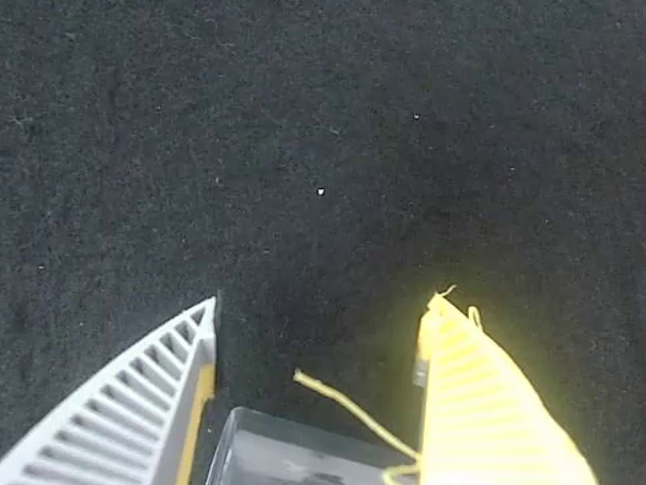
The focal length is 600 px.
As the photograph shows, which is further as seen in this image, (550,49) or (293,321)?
(550,49)

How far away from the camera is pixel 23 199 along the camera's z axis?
0.188 meters

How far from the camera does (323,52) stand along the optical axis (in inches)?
9.06

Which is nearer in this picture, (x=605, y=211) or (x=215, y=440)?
(x=215, y=440)

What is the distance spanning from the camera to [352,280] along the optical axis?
7.81 inches

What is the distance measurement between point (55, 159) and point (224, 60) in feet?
0.230

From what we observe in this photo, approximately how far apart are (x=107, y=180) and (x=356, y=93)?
9.5 cm

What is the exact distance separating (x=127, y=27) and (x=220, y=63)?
37 mm

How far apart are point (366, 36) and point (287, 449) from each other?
0.155 metres

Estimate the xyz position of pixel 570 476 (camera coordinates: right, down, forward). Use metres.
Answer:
(0.035, 0.033, 0.088)

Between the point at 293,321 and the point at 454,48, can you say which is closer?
the point at 293,321

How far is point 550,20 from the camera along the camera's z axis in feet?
0.844

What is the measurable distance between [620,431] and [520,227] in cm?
7.1

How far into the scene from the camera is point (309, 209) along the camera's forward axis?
0.205 meters

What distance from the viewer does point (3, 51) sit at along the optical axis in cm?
20.6

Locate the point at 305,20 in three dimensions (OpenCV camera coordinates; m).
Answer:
(-0.007, -0.086, 0.235)

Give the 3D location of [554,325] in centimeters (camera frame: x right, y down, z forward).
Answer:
(7.6, 2.7, 20.5)

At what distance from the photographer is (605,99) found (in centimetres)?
24.6

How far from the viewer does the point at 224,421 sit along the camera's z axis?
17.5cm

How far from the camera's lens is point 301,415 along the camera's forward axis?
0.590ft

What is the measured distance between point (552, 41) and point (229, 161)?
5.66 inches
